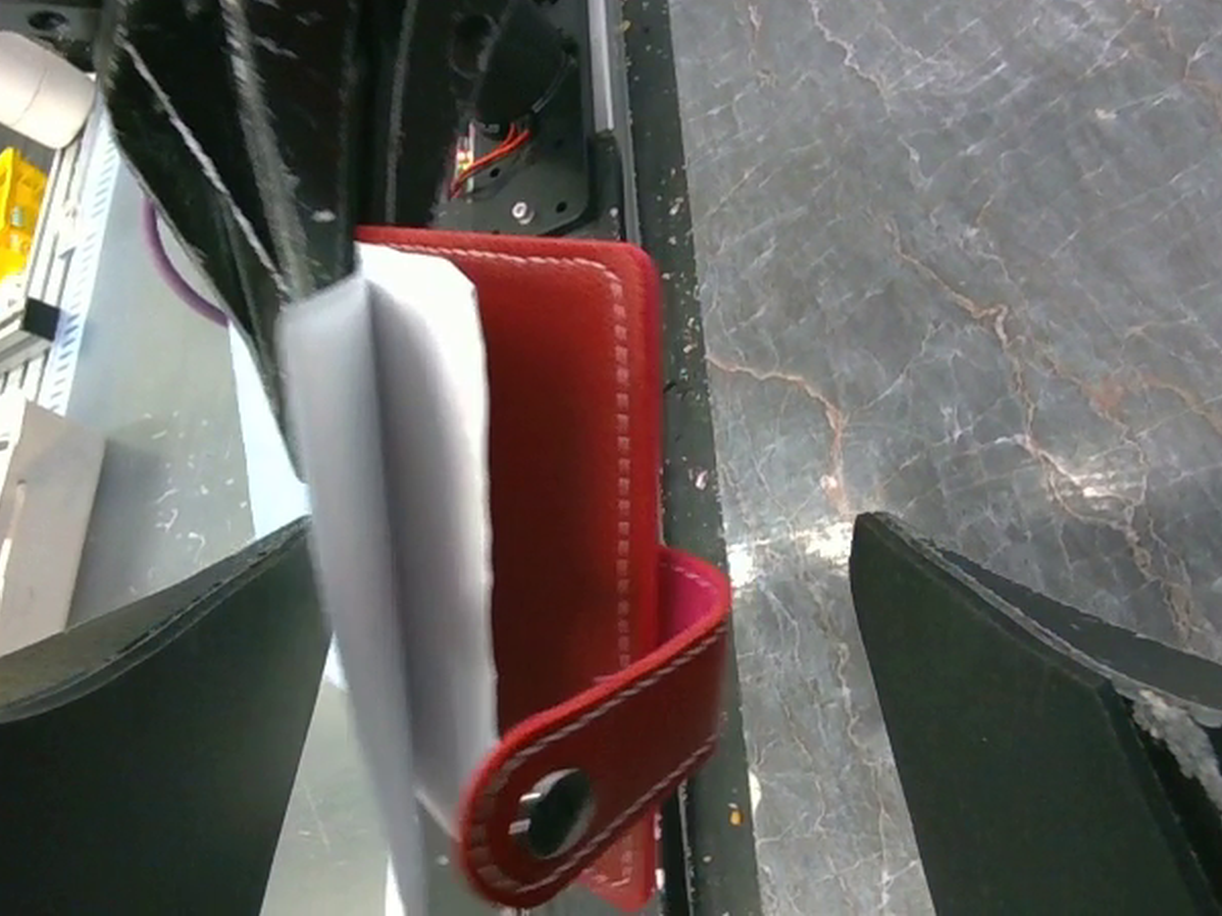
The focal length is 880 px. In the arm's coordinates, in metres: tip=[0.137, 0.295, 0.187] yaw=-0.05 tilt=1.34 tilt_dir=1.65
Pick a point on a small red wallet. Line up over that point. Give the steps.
Small red wallet: at (608, 604)
Going straight down, the gripper lands at: (594, 530)
Gap right in the picture ~ 0.015 m
Gap up in the picture ~ -0.018 m
Picture right, in the arm's axes = (cos(yaw), sin(yaw)) = (cos(-0.05), sin(-0.05)) = (0.999, -0.050)
Picture up, in the arm's axes = (-sin(yaw), cos(yaw)) = (0.050, 0.999)
Move = gap right * picture right + gap up * picture up = 0.015 * (0.999, -0.050) + (-0.018) * (0.050, 0.999) = (0.014, -0.019) m
Target = tip + move = (0.137, 0.295) + (0.014, -0.019) = (0.151, 0.276) m
Distance to move = sqrt(0.014**2 + (-0.019)**2) = 0.024 m
Lined up before moving (within 0.02 m)? 0.024 >= 0.02, so no
